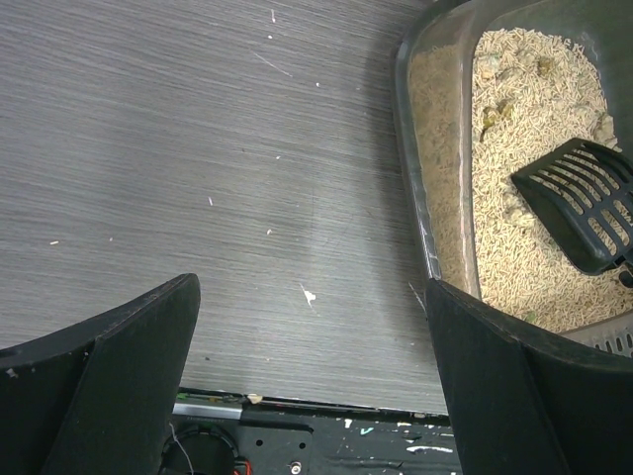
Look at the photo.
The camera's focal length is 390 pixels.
- How far ahead of your fingertips is the litter box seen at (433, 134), counting only the way the gripper faces?
- 7.1 in.
- How far to the left or right of where the gripper is pointing is the black slotted scoop?
- 8.7 in to the right.
- how far in front of the tool tip is the black slotted scoop, along the approach
- 6.2 in.
